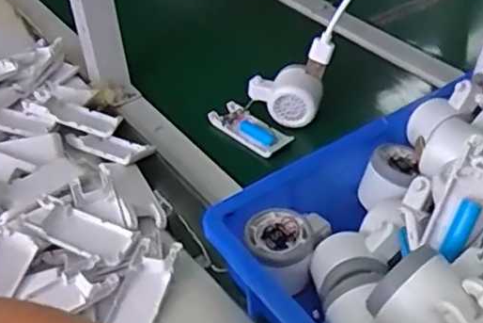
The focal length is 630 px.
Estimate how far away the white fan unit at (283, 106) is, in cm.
71.0
